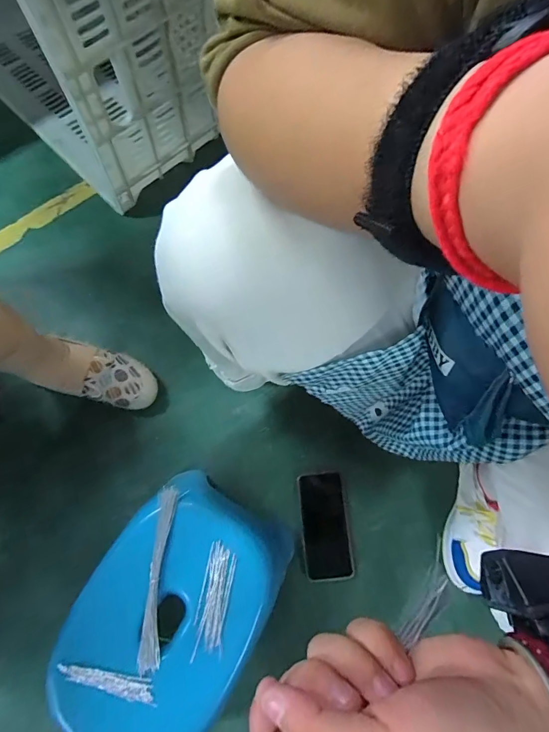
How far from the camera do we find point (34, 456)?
0.647 meters

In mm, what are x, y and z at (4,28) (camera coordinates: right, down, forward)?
(-681, -852, 959)

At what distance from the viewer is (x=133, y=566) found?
0.448m

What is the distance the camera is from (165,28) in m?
0.590

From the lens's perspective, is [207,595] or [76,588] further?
[76,588]

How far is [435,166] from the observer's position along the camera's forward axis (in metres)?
0.088

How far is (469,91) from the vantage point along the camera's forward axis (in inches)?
3.26

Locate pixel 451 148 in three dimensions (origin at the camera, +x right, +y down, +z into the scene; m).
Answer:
(0.039, -0.048, 0.084)

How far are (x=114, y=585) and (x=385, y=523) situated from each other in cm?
43.6

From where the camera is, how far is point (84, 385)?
0.624m

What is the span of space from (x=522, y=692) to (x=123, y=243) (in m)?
0.849

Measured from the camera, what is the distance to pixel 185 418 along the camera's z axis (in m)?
0.683

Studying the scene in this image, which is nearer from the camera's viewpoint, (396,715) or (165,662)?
(396,715)

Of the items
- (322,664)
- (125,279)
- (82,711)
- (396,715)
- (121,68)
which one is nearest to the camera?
(396,715)

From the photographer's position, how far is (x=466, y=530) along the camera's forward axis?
0.599 metres

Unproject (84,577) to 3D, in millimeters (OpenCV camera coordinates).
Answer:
(-300, 336, 599)

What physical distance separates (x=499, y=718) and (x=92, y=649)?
43.2cm

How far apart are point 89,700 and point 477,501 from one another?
0.548 m

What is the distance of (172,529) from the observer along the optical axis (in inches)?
18.27

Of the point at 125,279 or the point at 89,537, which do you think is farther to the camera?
the point at 125,279

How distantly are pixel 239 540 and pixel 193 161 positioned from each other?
786 millimetres

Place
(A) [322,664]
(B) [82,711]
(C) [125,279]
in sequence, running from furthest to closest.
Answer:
(C) [125,279] → (B) [82,711] → (A) [322,664]

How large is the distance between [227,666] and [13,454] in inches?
19.09
